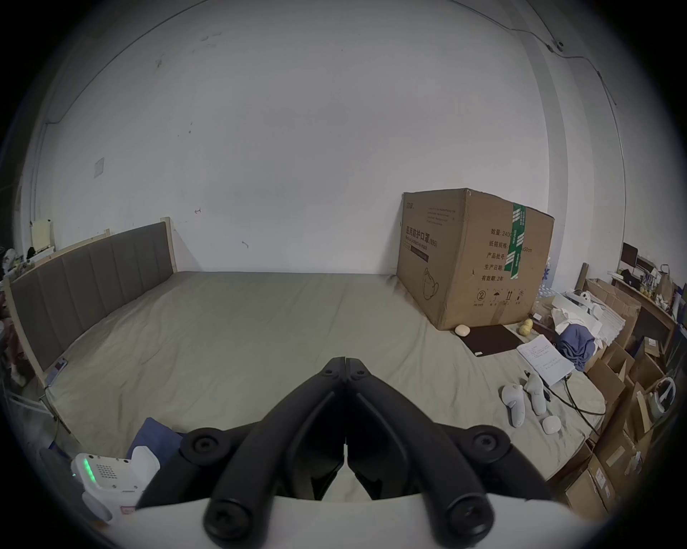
Pixel (375, 211) has a depth from the camera of 44.2 inches.
In this image, the depth of pixel (420, 387) is roughly 17.1 inches.
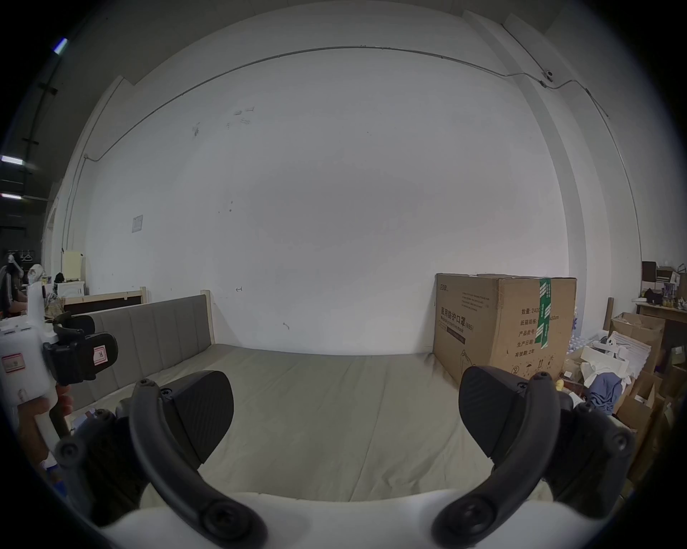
Pixel (278, 228) has a depth from the camera of 48.3 inches.
In this image, the depth of pixel (334, 342) is roughly 47.9 inches.
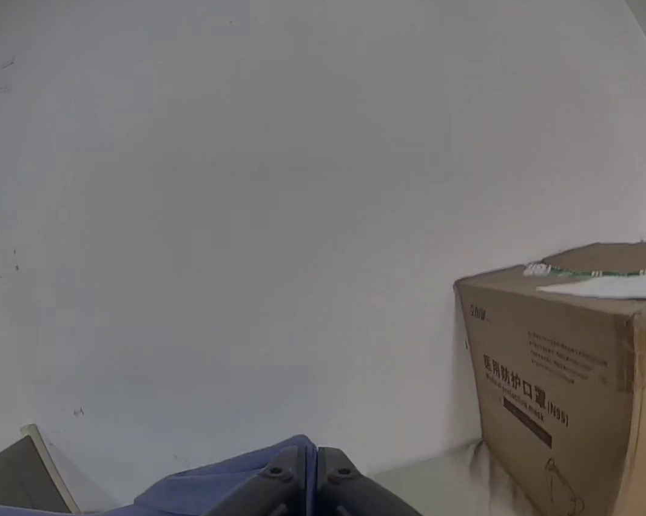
Pixel (449, 104) has a depth from the camera of 36.1 inches.
In this image, the depth of pixel (195, 122) is roughly 36.0 inches.
